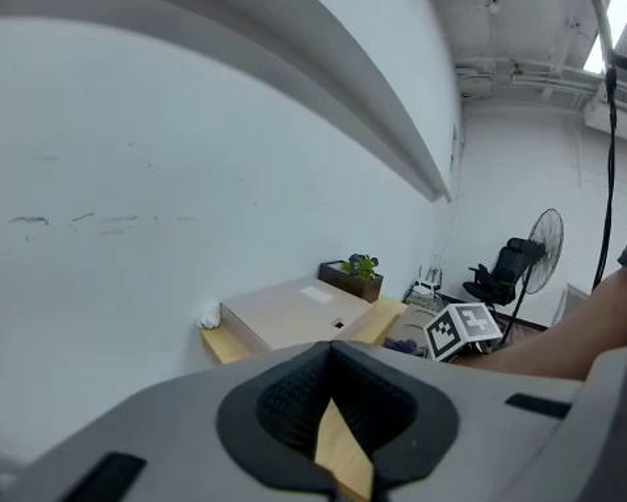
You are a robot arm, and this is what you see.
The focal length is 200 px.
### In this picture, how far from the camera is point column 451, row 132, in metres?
I'd say 1.471 m.

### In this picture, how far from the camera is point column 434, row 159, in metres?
I'd say 1.066 m.

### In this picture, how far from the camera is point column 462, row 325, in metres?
I'd say 0.214 m.

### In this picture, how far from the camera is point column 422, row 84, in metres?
I'd say 0.706 m.

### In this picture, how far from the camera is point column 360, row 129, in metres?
I'd say 0.704 m.

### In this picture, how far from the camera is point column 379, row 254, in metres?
I'd say 1.122 m.

